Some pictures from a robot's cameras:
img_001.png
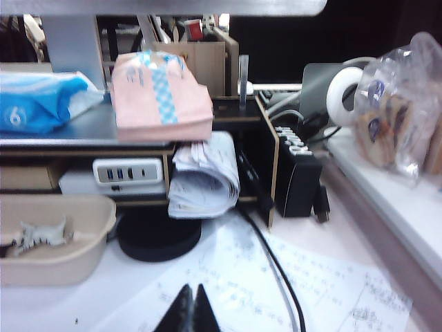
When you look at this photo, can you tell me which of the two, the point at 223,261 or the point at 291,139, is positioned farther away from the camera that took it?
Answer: The point at 291,139
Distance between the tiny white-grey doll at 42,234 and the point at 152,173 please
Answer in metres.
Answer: Roughly 0.145 metres
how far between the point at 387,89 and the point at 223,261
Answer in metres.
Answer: Roughly 0.297 metres
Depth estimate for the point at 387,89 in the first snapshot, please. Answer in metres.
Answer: Roughly 0.403 metres
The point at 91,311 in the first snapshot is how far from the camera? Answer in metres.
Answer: Roughly 0.288 metres
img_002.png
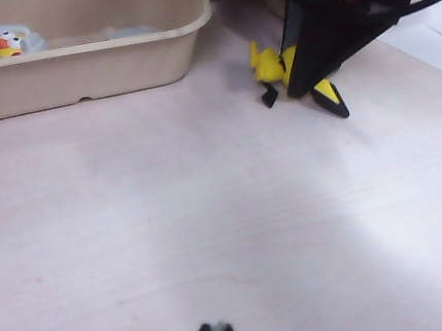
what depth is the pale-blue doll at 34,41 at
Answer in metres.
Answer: Roughly 0.305 metres
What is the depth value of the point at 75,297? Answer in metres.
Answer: Roughly 0.212 metres
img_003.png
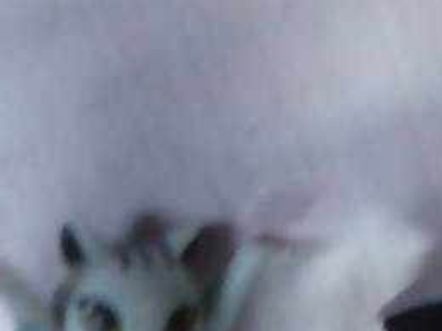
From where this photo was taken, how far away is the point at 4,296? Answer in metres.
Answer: Roughly 0.111 metres
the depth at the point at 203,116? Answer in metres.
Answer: Roughly 0.105 metres
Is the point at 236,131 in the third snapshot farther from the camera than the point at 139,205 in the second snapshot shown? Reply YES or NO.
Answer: NO
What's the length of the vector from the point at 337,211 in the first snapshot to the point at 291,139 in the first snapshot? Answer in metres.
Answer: Roughly 0.122 metres
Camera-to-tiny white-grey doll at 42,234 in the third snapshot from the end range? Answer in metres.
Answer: Roughly 0.365 metres
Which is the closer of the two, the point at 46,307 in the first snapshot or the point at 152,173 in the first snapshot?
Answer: The point at 46,307 in the first snapshot
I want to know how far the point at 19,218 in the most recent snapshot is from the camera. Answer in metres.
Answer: Roughly 0.109 metres
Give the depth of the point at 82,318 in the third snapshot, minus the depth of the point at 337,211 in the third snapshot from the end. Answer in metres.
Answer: -0.353 metres
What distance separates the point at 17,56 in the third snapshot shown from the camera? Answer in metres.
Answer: Roughly 0.102 metres
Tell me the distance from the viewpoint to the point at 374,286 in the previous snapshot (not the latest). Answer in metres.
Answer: Roughly 0.214 metres
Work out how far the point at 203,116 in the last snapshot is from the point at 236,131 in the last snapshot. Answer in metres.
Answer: Roughly 0.005 metres
